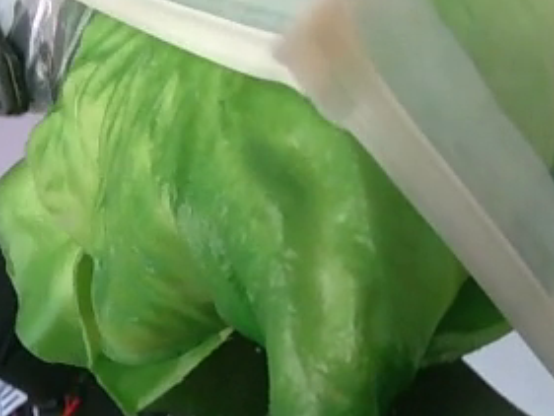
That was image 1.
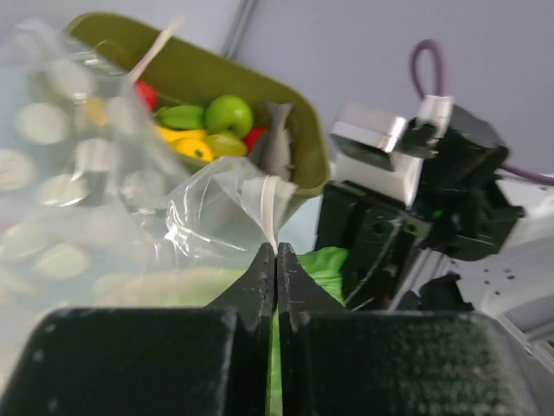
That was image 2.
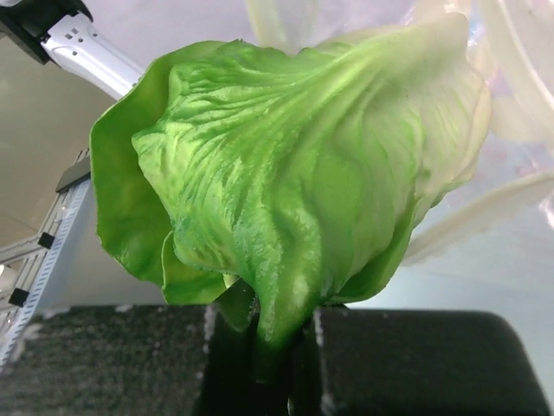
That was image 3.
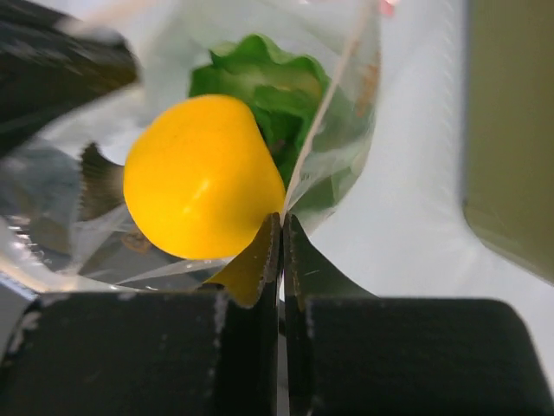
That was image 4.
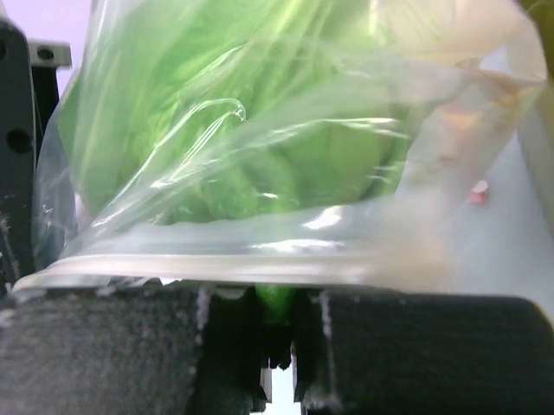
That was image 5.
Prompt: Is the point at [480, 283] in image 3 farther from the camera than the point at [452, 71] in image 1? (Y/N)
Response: Y

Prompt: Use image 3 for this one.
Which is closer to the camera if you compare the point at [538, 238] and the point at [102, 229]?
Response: point at [102, 229]

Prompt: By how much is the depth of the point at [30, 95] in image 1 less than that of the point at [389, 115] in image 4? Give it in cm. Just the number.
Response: 18.1

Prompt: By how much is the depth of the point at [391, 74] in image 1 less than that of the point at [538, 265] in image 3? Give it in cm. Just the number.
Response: 20.9

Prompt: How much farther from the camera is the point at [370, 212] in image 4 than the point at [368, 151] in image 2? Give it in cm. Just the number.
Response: 17.2

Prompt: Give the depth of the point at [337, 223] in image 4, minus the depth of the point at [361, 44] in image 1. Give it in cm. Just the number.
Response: 27.7

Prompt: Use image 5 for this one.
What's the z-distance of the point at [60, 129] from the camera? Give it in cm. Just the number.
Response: 15.1

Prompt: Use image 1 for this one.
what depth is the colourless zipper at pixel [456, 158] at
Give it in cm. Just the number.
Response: 10.5

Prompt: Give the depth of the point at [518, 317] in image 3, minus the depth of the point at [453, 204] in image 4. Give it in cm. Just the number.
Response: -8.7

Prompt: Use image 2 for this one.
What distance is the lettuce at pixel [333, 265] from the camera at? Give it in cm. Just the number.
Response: 22.0

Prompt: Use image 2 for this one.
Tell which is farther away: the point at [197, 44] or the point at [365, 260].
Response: point at [197, 44]

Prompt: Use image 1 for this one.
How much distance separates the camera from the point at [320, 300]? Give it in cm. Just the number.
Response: 9.3

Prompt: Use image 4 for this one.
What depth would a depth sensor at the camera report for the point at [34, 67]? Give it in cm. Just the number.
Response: 9.4

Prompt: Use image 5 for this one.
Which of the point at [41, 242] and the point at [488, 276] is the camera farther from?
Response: point at [488, 276]

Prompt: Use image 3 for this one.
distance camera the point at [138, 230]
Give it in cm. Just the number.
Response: 15.1

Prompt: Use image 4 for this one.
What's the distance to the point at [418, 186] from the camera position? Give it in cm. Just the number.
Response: 38.4

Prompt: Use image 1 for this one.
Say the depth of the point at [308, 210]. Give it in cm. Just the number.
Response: 10.1

